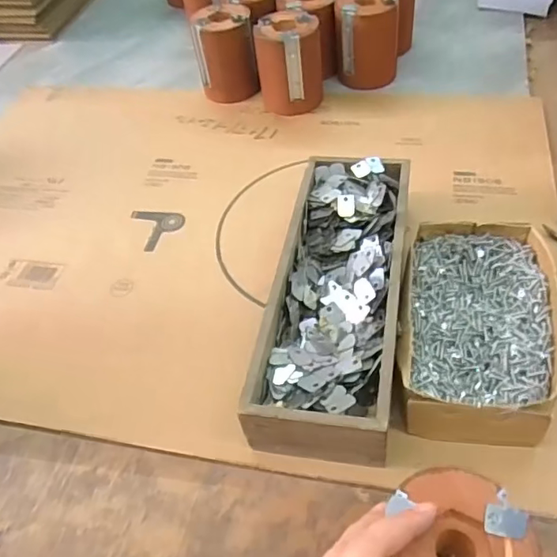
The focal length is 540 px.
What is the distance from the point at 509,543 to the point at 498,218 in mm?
345

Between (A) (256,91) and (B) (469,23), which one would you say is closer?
(A) (256,91)

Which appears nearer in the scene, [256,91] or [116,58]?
[256,91]

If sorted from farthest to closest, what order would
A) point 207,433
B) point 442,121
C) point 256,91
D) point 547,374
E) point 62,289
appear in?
1. point 256,91
2. point 442,121
3. point 62,289
4. point 207,433
5. point 547,374

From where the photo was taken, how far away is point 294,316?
421 millimetres

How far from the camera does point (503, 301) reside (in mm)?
428

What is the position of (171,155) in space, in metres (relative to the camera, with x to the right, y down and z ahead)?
(-0.131, -0.151, 0.661)

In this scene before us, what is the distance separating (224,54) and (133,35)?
280 millimetres

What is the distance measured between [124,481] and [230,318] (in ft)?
0.518

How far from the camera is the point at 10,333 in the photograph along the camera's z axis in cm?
49.2

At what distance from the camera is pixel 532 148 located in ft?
1.931

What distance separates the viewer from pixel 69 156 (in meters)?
0.682

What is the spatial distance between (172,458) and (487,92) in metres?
0.569

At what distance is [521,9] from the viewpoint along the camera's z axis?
30.42 inches

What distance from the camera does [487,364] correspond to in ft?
1.280

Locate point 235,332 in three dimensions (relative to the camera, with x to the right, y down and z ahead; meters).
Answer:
(-0.038, 0.047, 0.475)

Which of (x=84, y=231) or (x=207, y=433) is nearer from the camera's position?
(x=207, y=433)

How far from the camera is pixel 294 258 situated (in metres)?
0.461

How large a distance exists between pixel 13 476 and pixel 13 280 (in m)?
0.200

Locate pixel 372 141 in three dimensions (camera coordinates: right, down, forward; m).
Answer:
(0.111, -0.162, 0.631)

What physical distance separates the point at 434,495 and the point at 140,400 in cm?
24.8

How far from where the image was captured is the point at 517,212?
535mm

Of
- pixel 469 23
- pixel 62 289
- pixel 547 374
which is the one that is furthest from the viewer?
pixel 469 23
